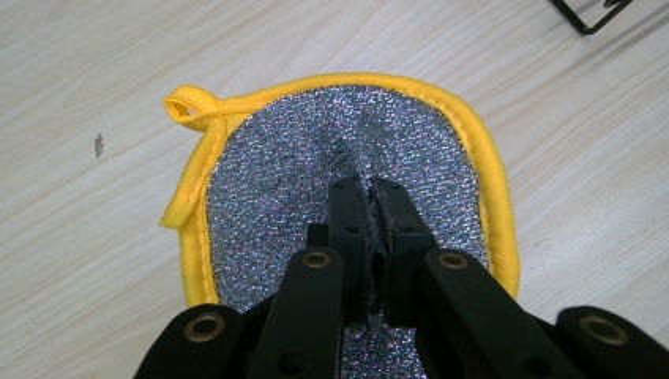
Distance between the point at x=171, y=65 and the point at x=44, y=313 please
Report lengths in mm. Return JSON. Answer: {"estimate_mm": 176}
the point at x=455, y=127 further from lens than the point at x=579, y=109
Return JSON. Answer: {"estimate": false}
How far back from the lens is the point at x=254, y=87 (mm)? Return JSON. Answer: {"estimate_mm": 228}
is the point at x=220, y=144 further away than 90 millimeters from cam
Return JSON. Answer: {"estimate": true}
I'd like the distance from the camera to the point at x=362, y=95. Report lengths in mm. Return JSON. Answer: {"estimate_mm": 141}
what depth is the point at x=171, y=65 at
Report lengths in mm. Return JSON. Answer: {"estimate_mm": 233}
